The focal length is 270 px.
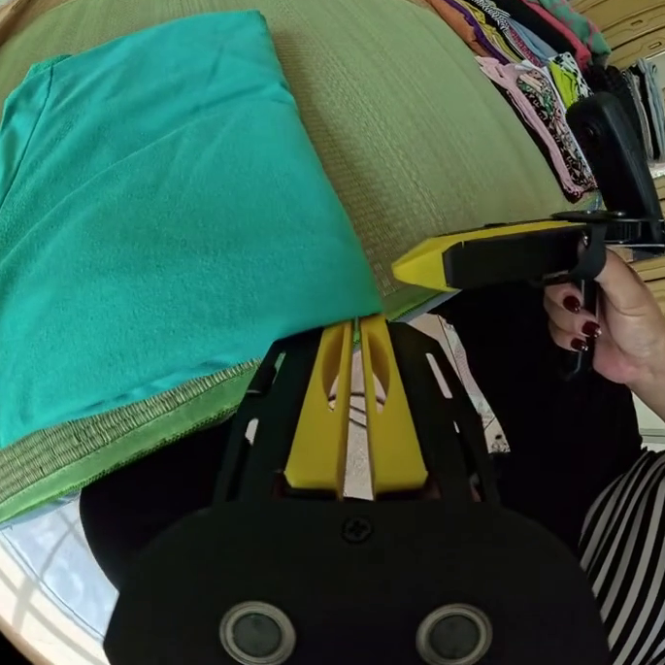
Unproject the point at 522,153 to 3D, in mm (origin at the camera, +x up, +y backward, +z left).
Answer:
(389, -422, -406)

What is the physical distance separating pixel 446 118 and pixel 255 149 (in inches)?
13.19

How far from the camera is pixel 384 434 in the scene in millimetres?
73

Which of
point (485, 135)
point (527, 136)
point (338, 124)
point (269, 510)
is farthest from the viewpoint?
point (527, 136)

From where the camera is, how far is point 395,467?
0.213 feet

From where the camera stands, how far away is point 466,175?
310 millimetres

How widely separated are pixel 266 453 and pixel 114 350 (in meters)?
0.132

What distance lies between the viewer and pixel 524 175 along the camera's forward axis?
1.309 ft

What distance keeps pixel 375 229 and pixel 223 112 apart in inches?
6.65

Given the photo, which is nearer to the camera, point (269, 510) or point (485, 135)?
point (269, 510)

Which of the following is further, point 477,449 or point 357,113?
point 357,113

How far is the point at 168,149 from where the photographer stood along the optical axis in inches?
6.08

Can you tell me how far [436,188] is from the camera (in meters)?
0.282

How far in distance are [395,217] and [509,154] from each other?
0.376 m

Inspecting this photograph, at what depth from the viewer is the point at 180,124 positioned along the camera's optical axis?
0.519 ft

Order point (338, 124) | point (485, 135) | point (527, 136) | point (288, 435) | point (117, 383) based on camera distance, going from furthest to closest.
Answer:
point (527, 136), point (485, 135), point (338, 124), point (117, 383), point (288, 435)

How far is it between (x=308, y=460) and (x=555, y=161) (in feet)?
2.826

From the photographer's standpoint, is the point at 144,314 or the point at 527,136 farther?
the point at 527,136

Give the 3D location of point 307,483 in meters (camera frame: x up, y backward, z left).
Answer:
(-0.039, -0.064, 0.007)

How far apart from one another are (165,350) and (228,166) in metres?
0.126

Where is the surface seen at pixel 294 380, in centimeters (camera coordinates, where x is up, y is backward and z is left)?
(-1.6, -9.1, 1.3)

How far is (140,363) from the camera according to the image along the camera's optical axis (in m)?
0.139

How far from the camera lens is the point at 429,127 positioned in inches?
11.62
